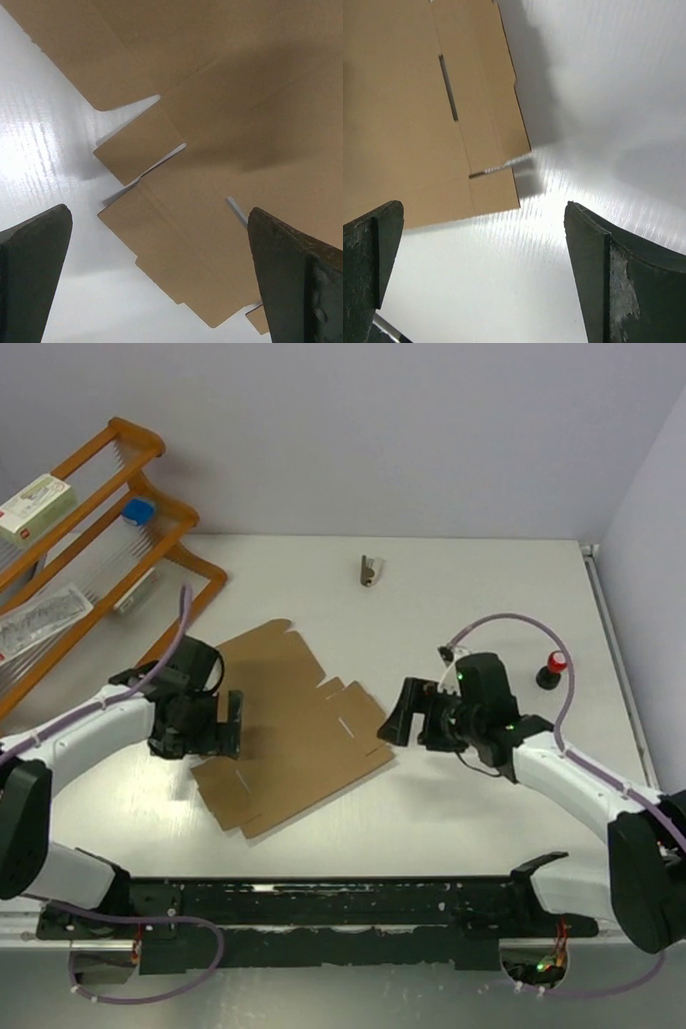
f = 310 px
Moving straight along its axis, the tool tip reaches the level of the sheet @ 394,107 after 128 mm.
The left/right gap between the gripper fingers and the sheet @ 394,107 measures 80 mm to the left.
